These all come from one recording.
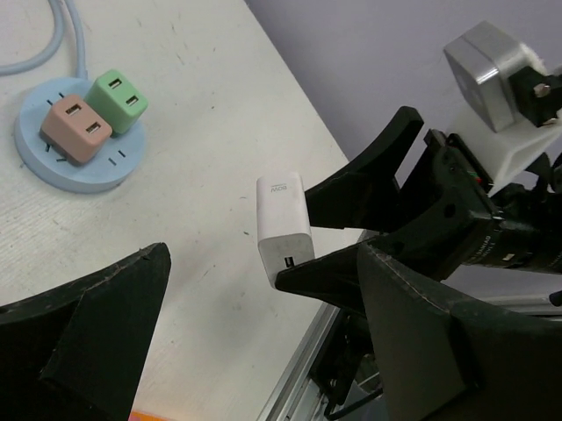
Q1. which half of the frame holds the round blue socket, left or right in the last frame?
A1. left

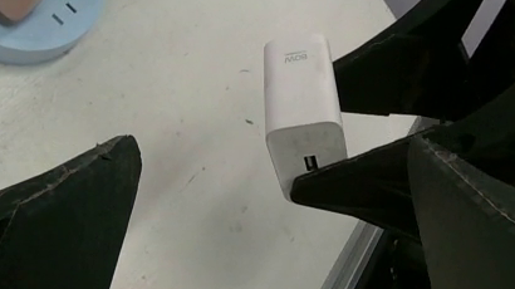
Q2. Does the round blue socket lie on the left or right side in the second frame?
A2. left

